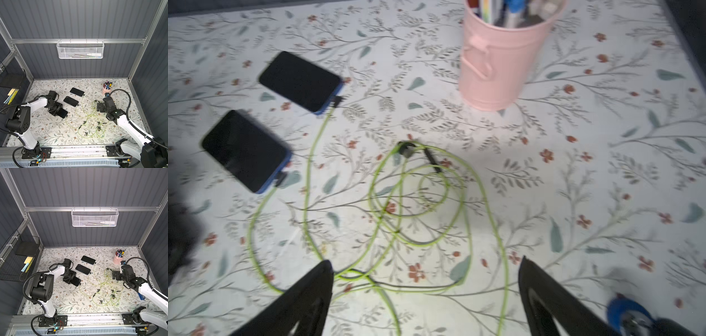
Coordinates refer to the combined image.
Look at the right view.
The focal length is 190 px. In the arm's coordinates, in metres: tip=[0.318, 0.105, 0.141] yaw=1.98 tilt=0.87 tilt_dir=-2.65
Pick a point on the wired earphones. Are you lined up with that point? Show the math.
Wired earphones: at (424, 244)
Spot straight below the gripper: (440, 261)
Gap right in the image ≈ -0.018 m
Gap up in the image ≈ 0.016 m
Image right, in the arm's axes = (cos(yaw), sin(yaw)) = (cos(1.98), sin(1.98)) = (-0.398, 0.917)
Image up, in the arm's axes = (-sin(yaw), cos(yaw)) = (-0.917, -0.398)
Move = gap right · image right + gap up · image up = -0.018 · (-0.398, 0.917) + 0.016 · (-0.917, -0.398) = (-0.008, -0.023) m
New position = tip + move = (0.318, 0.105) + (-0.008, -0.023) = (0.310, 0.082) m
Distance to move = √((-0.008)² + (-0.023)²) = 0.024 m
Lined up (within 0.02 m)? 0.024 ≥ 0.02, so no
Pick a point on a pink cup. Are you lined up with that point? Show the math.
Pink cup: at (496, 73)
Spot straight below the gripper: (440, 261)
Gap right in the image ≈ 0.066 m
Gap up in the image ≈ 0.173 m
Image right, in the arm's axes = (cos(yaw), sin(yaw)) = (cos(1.98), sin(1.98)) = (-0.398, 0.917)
Image up, in the arm's axes = (-sin(yaw), cos(yaw)) = (-0.917, -0.398)
Move = gap right · image right + gap up · image up = 0.066 · (-0.398, 0.917) + 0.173 · (-0.917, -0.398) = (-0.185, -0.008) m
New position = tip + move = (0.318, 0.105) + (-0.185, -0.008) = (0.133, 0.097) m
Distance to move = √((-0.185)² + (-0.008)²) = 0.185 m
Lined up (within 0.02 m)? 0.185 ≥ 0.02, so no
